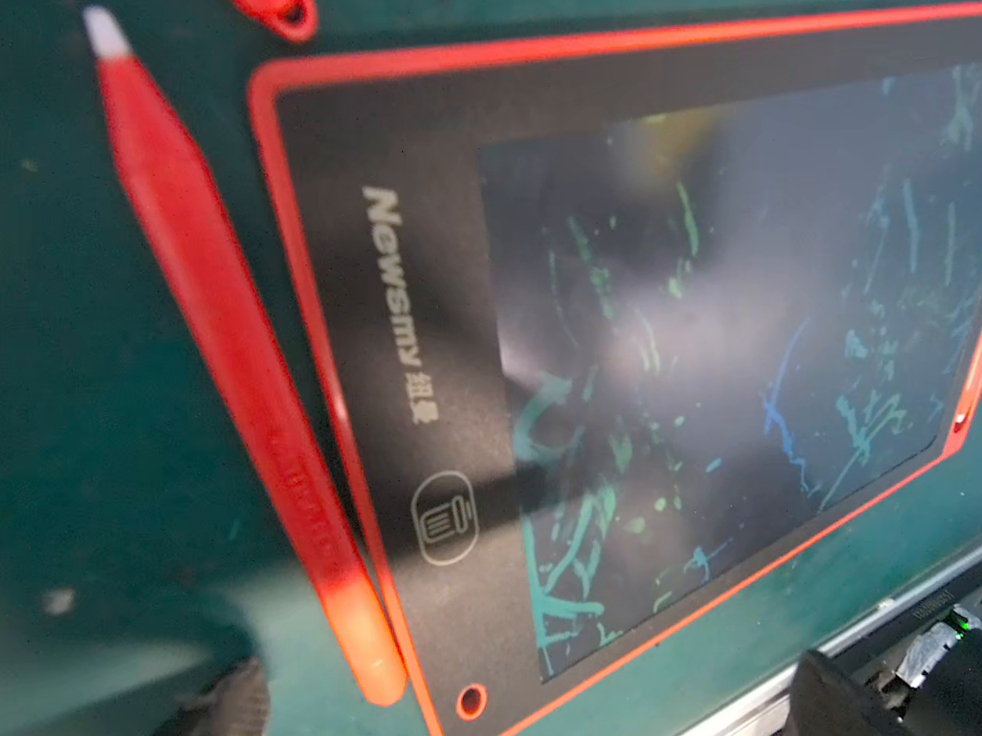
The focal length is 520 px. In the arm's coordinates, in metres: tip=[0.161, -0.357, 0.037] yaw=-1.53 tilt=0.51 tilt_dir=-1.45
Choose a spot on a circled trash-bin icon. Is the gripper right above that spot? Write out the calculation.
Circled trash-bin icon: at (445, 518)
Going straight down, the gripper lands at: (482, 585)
Gap right in the picture ≈ -0.006 m
Gap up in the picture ≈ 0.018 m
Picture right, in the arm's axes = (cos(yaw), sin(yaw)) = (cos(-1.53), sin(-1.53)) = (0.041, -0.999)
Picture up, in the arm's axes = (-sin(yaw), cos(yaw)) = (0.999, 0.041)
Move = gap right × picture right + gap up × picture up = -0.006 × (0.041, -0.999) + 0.018 × (0.999, 0.041) = (0.018, 0.007) m
Goal = tip + move = (0.161, -0.357) + (0.018, 0.007) = (0.179, -0.350) m
Length of the move = √(0.018² + 0.007²) = 0.019 m
Lined up (within 0.02 m)? 0.019 < 0.02, so yes
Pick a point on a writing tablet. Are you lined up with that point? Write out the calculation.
Writing tablet: at (681, 360)
Going straight down, the gripper lands at: (482, 585)
Gap right in the picture ≈ 0.052 m
Gap up in the picture ≈ 0.037 m
Picture right, in the arm's axes = (cos(yaw), sin(yaw)) = (cos(-1.53), sin(-1.53)) = (0.041, -0.999)
Picture up, in the arm's axes = (-sin(yaw), cos(yaw)) = (0.999, 0.041)
Move = gap right × picture right + gap up × picture up = 0.052 × (0.041, -0.999) + 0.037 × (0.999, 0.041) = (0.039, -0.050) m
Goal = tip + move = (0.161, -0.357) + (0.039, -0.050) = (0.200, -0.407) m
Length of the move = √(0.039² + (-0.050)²) = 0.063 m
Lined up (within 0.02 m)? 0.063 ≥ 0.02, so no
